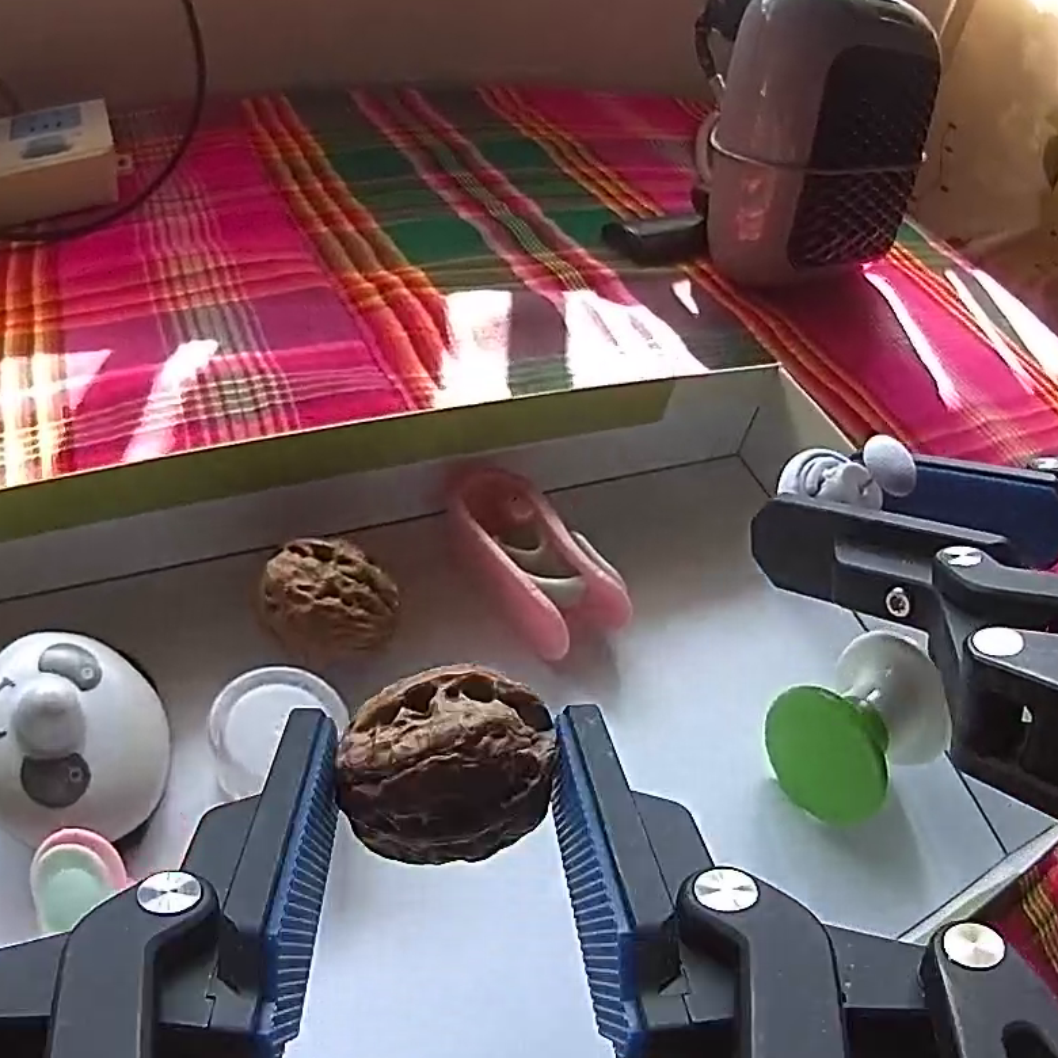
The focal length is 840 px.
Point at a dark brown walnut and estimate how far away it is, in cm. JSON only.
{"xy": [444, 781], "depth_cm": 10.5}
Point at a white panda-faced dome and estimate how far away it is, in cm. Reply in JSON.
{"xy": [63, 737], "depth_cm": 13.7}
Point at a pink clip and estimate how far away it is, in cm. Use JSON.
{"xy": [540, 564], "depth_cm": 18.9}
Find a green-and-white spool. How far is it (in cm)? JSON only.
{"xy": [841, 730], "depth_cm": 14.8}
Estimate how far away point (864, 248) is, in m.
0.315
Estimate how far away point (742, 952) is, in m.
0.069
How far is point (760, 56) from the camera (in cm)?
25.2
